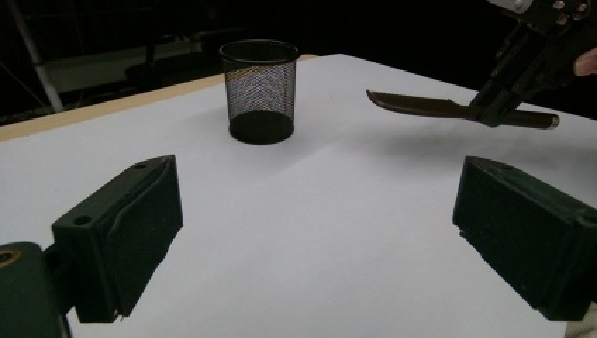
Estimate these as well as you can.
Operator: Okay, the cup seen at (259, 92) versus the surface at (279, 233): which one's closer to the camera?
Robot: the surface at (279, 233)
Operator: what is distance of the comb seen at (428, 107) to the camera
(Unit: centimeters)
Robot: 32.2 cm
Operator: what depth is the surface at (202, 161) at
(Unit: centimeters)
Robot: 33.2 cm
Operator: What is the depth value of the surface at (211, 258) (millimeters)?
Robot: 229 mm
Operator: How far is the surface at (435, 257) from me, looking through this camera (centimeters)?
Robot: 23.8 cm
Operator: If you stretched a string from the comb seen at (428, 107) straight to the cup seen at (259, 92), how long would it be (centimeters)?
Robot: 18.0 cm
